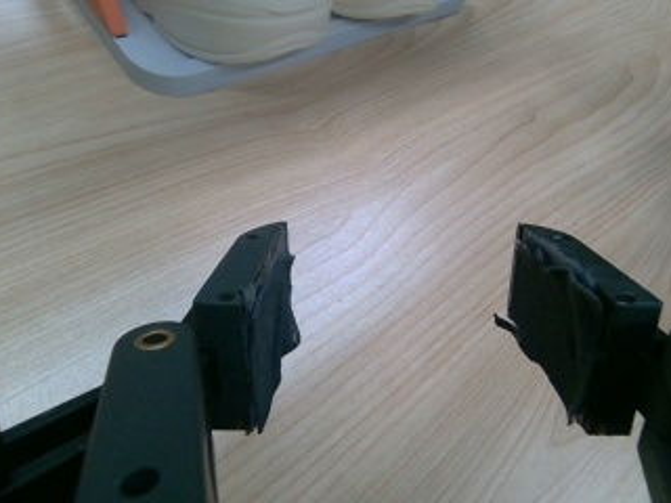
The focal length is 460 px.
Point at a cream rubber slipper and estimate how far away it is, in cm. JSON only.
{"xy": [231, 32], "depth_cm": 19.7}
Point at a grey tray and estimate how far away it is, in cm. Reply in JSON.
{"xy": [166, 72], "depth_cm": 20.3}
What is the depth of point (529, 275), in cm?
9.6
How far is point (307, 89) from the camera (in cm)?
23.8
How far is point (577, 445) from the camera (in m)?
0.191
